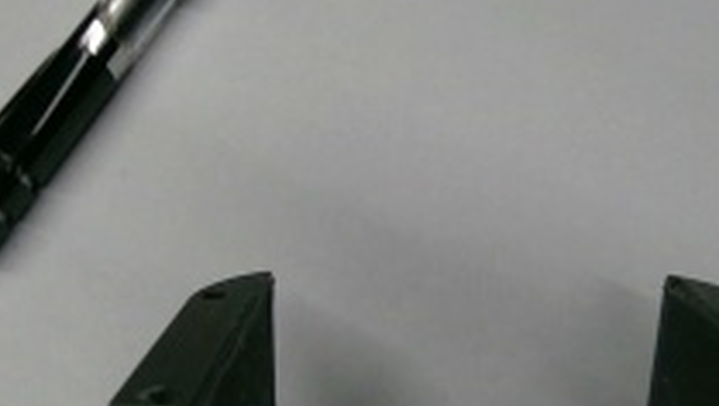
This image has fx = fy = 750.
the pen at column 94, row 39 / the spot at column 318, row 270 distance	6.3 cm.
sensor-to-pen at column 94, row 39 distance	14.6 cm.
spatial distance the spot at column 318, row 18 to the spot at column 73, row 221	6.3 cm.
